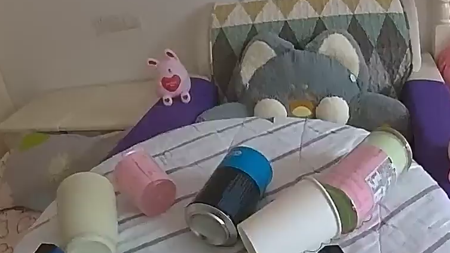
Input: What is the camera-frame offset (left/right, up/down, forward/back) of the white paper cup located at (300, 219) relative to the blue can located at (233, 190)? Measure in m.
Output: right: 0.058, down: 0.023 and back: 0.058
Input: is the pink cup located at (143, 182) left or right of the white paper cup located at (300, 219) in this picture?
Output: left
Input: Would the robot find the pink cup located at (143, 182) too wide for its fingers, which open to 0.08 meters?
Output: no
